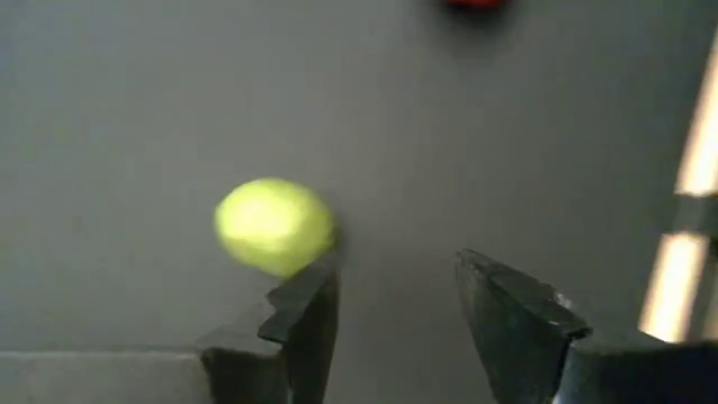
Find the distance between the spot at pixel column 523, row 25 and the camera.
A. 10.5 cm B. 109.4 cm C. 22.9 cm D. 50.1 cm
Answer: C
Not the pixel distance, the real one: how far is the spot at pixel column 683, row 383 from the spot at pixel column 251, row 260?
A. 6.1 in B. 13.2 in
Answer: A
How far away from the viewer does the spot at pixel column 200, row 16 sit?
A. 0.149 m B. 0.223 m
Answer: B
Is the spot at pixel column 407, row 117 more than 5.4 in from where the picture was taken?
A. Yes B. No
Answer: A
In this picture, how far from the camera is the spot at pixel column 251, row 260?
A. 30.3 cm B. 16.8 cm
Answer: B
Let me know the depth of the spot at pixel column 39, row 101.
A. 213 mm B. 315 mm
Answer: A
